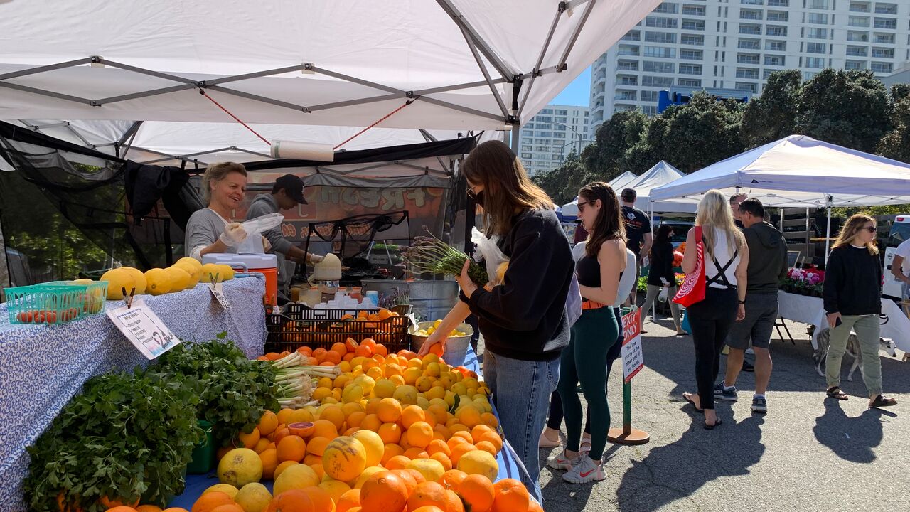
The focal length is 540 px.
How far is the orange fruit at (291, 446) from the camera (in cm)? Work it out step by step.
Endpoints: (276, 448), (306, 448)
Actual span ≈ 9.2 cm
Apparent span = 306 - 276 = 30 px
Depth = focal length · actual span / apparent span = 540 · 9.2 / 30 = 165.6 cm
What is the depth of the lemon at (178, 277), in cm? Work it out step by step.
Endpoints: (165, 268), (189, 287)
Actual span ≈ 11.4 cm
Apparent span = √((189 - 165)² + (287 - 268)²) = 31 px
Depth = focal length · actual span / apparent span = 540 · 11.4 / 31 = 198.6 cm
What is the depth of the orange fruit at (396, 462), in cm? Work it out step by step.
Endpoints: (385, 463), (410, 461)
Actual span ≈ 7.1 cm
Apparent span = √((410 - 385)² + (463 - 461)²) = 25 px
Depth = focal length · actual span / apparent span = 540 · 7.1 / 25 = 153.4 cm
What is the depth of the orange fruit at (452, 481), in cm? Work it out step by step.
Endpoints: (458, 470), (446, 488)
Actual span ≈ 5.7 cm
Apparent span = √((458 - 446)² + (488 - 470)²) = 22 px
Depth = focal length · actual span / apparent span = 540 · 5.7 / 22 = 139.9 cm
